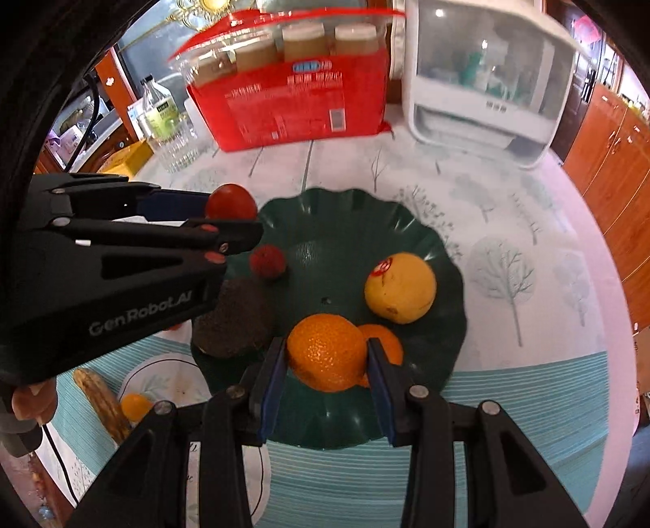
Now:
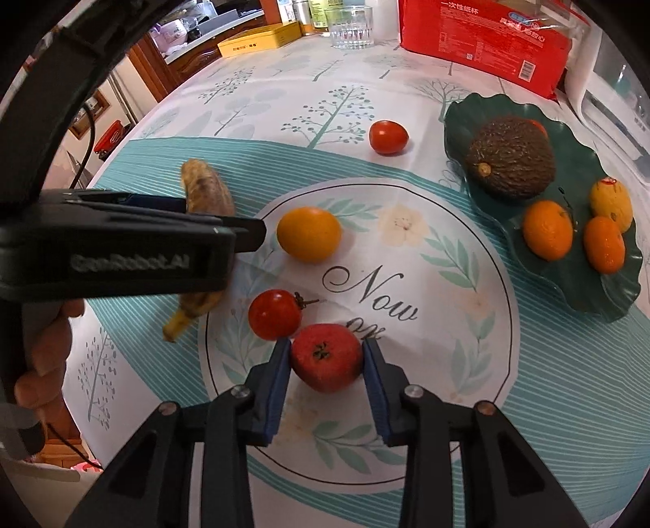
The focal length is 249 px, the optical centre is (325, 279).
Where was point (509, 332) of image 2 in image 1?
[258, 456]
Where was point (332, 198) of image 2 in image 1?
[147, 375]
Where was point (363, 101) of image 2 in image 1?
hidden
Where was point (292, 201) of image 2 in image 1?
[132, 378]
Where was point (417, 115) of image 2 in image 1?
hidden
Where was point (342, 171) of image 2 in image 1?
[150, 351]
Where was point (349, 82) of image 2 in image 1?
hidden
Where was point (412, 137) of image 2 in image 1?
hidden
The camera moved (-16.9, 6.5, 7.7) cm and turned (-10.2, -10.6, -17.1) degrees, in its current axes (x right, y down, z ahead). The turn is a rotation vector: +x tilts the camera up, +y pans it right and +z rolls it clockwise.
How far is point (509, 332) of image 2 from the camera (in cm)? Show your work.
Match in image 1: (258, 456)
Lens distortion: too large to triangulate
Depth ~ 11.7 cm
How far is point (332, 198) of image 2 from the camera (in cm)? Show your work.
Match in image 1: (147, 375)
Lens distortion: too large to triangulate
Depth ~ 16.5 cm
